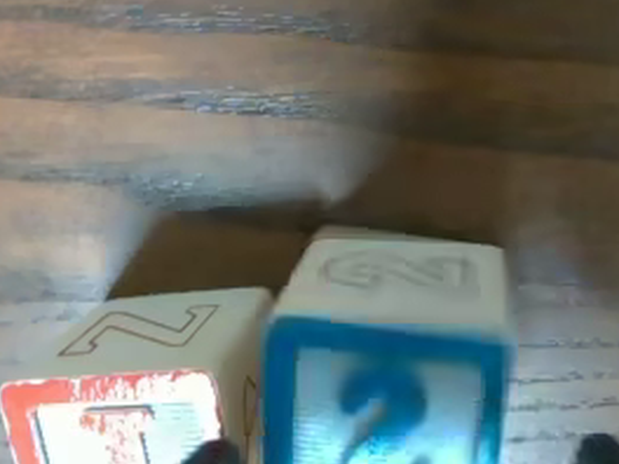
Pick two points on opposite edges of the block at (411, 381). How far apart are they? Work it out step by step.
Physical size ≈ 2.9 cm
Endpoints: (265, 367), (506, 391)
Apparent size = sqrt((506 - 265)^2 + (391 - 367)^2) = 242 px
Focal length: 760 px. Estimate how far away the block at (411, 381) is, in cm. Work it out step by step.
Depth = focal length * physical size / apparent size = 760 * 2.9 / 242 = 9.1 cm
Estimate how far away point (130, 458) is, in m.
0.097
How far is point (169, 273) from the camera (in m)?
0.124
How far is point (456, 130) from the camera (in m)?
0.114
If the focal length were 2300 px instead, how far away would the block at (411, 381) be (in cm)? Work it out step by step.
Depth = focal length * physical size / apparent size = 2300 * 2.9 / 242 = 27.6 cm
